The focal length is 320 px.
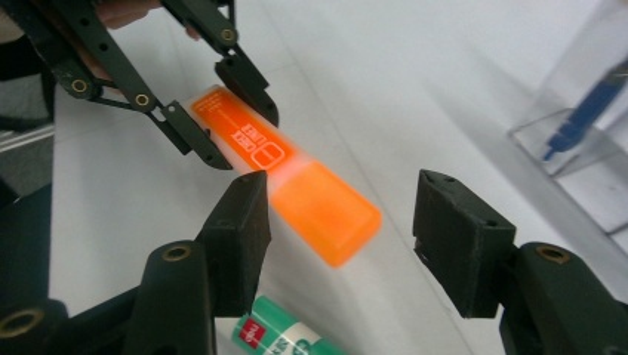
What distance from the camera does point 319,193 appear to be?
0.122 m

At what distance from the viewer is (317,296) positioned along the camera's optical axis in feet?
0.573

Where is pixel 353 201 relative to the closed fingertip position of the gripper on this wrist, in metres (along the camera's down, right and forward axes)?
(0.003, 0.006, 0.006)

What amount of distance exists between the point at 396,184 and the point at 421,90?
0.286ft

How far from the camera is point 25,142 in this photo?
3.290 feet

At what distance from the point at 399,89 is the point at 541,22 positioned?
0.153 metres

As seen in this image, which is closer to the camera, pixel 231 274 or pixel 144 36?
pixel 231 274

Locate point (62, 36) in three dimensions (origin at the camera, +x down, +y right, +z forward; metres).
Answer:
(-0.054, -0.095, 0.121)

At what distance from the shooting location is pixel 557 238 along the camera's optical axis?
0.182 meters

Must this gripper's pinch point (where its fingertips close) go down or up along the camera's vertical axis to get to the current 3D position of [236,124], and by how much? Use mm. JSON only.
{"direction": "up", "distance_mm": 30}

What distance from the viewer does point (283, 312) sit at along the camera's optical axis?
0.502 ft

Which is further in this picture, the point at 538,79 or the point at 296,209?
the point at 538,79

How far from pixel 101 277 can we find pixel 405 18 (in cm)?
31.3

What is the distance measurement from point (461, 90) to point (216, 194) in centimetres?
19.6

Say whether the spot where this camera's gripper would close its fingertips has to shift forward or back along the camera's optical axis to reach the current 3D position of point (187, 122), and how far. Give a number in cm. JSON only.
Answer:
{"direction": "forward", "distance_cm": 2.6}

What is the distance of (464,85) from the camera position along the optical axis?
24.8 cm

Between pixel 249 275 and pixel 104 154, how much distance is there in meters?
0.212

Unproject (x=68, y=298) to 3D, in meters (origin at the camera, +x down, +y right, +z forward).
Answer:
(0.069, -0.139, 0.182)

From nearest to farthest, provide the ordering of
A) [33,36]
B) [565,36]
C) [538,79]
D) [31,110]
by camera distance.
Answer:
[33,36]
[538,79]
[565,36]
[31,110]

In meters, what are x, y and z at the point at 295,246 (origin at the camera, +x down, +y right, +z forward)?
(0.041, -0.011, 0.190)

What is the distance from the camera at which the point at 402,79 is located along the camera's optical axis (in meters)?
0.256

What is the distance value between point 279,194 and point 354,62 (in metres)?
0.183

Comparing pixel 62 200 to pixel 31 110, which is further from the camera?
pixel 31 110

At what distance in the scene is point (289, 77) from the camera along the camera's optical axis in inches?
10.43

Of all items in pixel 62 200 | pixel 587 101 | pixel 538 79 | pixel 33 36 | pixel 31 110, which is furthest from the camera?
pixel 31 110

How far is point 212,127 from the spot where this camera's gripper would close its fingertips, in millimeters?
73

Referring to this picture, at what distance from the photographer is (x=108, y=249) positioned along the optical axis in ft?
0.643
